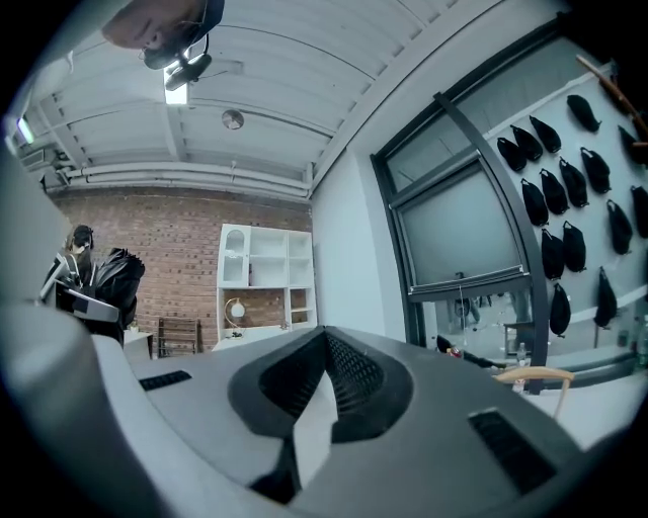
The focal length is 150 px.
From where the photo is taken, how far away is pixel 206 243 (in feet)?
5.093

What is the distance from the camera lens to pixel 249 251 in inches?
58.92

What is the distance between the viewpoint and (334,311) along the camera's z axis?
164.6 centimetres

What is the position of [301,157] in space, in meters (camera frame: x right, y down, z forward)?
(-0.366, -1.362, 1.888)

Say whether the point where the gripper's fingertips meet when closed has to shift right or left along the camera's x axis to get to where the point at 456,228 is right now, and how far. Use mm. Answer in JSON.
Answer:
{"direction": "right", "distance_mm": 938}

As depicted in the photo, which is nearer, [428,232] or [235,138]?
[428,232]

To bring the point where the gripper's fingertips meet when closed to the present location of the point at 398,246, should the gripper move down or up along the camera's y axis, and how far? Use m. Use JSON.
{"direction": "up", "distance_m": 0.133}

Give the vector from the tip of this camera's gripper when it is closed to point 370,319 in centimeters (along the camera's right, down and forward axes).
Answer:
(35.3, 46.8, 106.0)

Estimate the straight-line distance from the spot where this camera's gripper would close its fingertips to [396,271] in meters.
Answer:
1.277

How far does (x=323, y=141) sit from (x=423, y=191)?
54.06 inches

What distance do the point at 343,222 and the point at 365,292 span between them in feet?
2.495

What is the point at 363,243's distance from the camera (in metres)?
1.286

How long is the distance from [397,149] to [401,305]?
1619mm

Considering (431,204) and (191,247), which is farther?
(191,247)

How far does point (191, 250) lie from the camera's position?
4.763ft

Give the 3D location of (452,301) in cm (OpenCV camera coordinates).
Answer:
(115.1, 43.2, 115.0)

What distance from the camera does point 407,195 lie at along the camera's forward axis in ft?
3.856

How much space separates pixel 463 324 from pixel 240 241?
232.0 cm

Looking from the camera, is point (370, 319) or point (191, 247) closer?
point (370, 319)

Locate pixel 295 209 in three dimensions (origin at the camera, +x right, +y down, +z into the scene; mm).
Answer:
(-499, -702, 2268)

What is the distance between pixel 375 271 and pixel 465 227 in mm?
744

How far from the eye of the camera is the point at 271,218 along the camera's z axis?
204.7 cm

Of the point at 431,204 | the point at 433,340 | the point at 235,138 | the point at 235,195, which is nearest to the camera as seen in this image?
the point at 431,204

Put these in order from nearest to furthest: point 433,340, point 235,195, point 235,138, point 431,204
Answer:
1. point 431,204
2. point 433,340
3. point 235,138
4. point 235,195

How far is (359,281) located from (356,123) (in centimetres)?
157.8

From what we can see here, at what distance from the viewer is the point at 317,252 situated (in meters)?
2.113

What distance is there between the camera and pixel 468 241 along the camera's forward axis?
2.720ft
